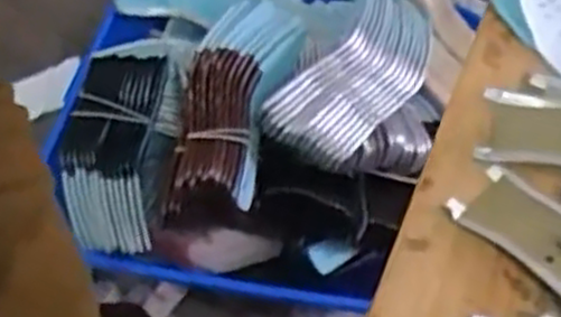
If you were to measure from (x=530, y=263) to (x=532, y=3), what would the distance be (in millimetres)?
184

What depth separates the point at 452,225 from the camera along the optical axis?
45.3cm

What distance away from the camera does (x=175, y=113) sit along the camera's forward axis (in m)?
1.082

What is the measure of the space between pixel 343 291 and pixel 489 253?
574 millimetres

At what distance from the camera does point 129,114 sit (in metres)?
1.031

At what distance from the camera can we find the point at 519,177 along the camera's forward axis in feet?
1.533

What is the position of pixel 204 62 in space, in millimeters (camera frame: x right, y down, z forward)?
(-87, -111, 960)

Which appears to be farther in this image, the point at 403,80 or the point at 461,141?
the point at 403,80

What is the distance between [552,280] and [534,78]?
139 millimetres

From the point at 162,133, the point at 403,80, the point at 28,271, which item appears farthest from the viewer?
the point at 162,133

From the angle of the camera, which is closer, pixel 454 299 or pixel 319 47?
pixel 454 299

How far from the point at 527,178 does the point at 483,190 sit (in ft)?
0.088

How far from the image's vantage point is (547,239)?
1.434ft

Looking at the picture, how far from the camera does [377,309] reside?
0.427 meters

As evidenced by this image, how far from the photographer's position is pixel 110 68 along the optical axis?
1.039 meters

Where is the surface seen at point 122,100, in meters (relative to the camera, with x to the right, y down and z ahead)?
(-0.194, -0.072, 1.042)

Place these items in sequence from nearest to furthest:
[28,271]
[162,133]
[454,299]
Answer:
[28,271] → [454,299] → [162,133]

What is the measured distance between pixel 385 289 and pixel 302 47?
626 millimetres

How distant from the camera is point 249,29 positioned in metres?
1.031

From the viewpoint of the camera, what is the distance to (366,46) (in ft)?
3.198

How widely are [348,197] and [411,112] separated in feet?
0.489

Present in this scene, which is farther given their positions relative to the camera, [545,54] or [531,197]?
[545,54]

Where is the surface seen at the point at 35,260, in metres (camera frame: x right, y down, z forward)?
(-0.093, 0.039, 0.329)
